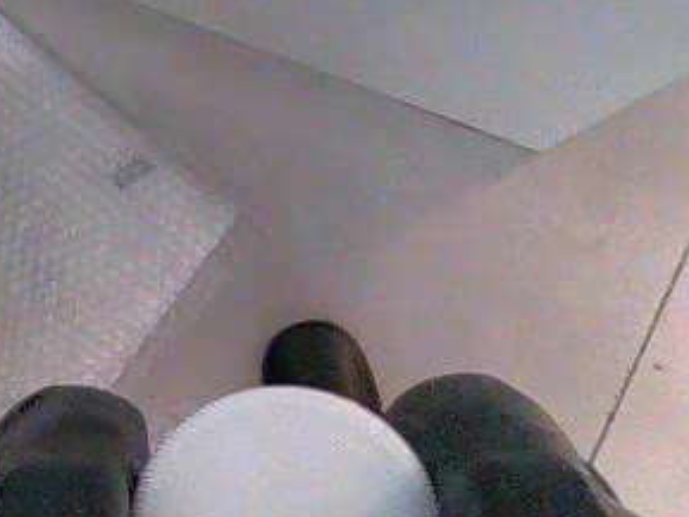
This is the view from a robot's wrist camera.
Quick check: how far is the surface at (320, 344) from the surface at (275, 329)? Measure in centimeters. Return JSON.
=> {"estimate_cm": 3.8}
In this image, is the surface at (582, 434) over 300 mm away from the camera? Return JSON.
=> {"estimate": true}
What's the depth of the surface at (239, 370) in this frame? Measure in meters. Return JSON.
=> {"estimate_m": 0.617}
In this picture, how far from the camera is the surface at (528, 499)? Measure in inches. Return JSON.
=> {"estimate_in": 3.1}
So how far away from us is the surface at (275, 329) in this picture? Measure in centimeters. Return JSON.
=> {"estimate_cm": 62.0}
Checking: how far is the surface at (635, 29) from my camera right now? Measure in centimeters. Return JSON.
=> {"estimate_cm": 37.2}
